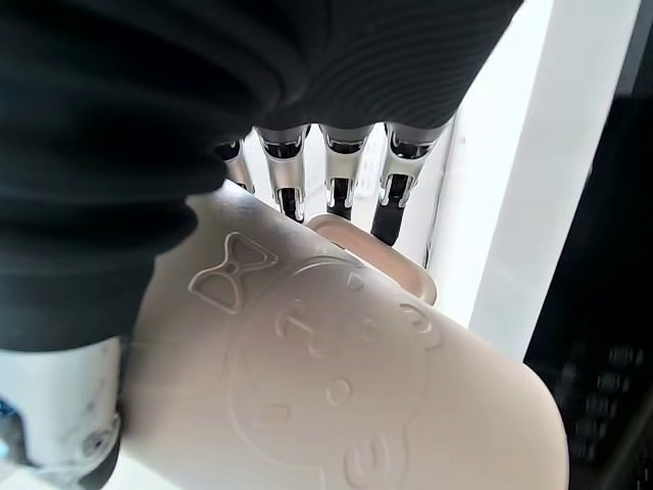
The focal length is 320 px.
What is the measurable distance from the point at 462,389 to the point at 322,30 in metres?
0.088

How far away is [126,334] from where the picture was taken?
68mm

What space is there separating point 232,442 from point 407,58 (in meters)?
0.092

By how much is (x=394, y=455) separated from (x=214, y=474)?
0.043 m

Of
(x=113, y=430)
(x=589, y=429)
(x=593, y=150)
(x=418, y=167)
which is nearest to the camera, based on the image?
(x=113, y=430)

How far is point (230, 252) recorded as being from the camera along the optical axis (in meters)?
0.092

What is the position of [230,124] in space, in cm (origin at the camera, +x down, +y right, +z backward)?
(-2.4, -1.4, -5.7)

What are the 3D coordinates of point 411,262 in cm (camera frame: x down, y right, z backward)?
(0.1, 4.0, -13.1)

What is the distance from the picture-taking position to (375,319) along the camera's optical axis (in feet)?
0.303

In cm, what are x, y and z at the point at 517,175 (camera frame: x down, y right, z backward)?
(-4.2, 10.0, -15.8)

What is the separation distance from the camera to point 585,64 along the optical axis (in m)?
0.141

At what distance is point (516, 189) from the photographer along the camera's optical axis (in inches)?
6.37

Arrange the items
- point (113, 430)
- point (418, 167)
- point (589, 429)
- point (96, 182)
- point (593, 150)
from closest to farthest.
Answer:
point (96, 182)
point (113, 430)
point (418, 167)
point (593, 150)
point (589, 429)

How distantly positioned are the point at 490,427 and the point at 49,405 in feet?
0.328

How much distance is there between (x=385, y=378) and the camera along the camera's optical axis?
84 millimetres

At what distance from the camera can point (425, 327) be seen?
95 mm

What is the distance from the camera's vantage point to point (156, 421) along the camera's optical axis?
0.262 feet

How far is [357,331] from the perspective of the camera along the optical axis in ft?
0.293

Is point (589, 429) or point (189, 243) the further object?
point (589, 429)

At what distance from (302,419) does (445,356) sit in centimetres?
4.3

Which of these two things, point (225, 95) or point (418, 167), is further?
point (418, 167)

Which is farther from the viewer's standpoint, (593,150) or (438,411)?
(593,150)

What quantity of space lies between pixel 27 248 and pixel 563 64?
194mm
